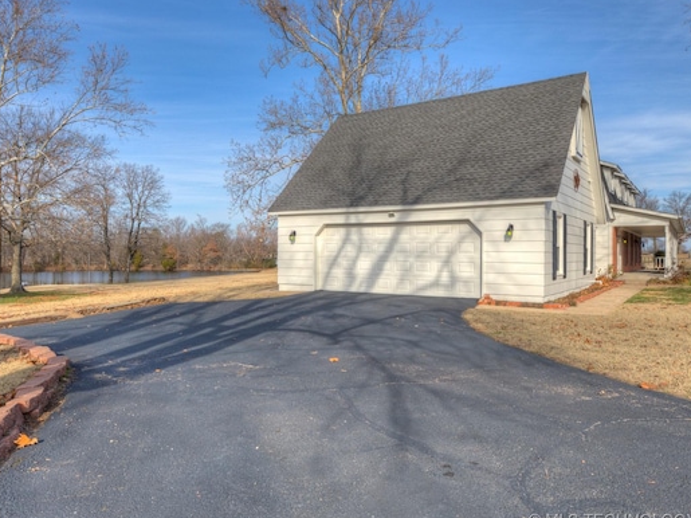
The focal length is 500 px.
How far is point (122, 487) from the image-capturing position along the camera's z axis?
3.00 metres

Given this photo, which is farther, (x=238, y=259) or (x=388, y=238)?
(x=238, y=259)

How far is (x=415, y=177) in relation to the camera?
13886mm

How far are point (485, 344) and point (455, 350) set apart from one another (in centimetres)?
67

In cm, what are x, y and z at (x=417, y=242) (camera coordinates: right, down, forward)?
(197, -46, 1355)

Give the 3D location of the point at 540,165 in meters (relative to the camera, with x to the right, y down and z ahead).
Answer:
(4.71, -2.26, 12.02)

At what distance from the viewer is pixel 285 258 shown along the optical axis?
1569 cm

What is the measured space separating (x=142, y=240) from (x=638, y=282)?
3824 cm

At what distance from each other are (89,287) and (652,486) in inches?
992

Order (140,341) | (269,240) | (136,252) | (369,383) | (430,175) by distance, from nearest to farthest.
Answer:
(369,383), (140,341), (430,175), (269,240), (136,252)

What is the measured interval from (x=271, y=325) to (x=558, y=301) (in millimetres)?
7311

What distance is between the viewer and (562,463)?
3219 mm

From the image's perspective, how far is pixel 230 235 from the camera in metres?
60.2

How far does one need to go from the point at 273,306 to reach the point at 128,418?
7078mm

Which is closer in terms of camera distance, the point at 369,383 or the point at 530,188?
the point at 369,383

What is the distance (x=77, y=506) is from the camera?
9.19 feet

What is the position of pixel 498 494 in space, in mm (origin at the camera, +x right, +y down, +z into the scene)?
(867, 1333, 2846)

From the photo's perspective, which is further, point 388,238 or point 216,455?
point 388,238

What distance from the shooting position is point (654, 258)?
107ft

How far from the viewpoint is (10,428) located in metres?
3.82

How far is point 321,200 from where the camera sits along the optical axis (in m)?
15.1

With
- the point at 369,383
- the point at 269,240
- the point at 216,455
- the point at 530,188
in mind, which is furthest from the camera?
the point at 269,240

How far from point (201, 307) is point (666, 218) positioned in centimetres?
1770
